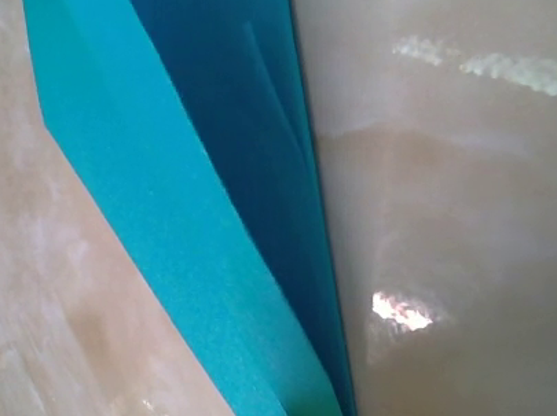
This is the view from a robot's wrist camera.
I want to know how far the spot at <402, 191> is from the spot at <308, 32>. In cm, please. Round it. -> 3
Work out how far the spot at <333, 136> is from the camera's viewpoint. In cm, please. Round it. -> 8
How far away from the viewer does the spot at <230, 306> sit, in cm? Round it. -> 9
Let me know the depth of the spot at <417, 62>. In cm, please. Round it. -> 7
How far is the spot at <230, 306> from the spot at <417, 62>, in cm? Round it. -> 5
Estimate how far from the lens the spot at <322, 162> is. In cm, please. Round it. -> 8
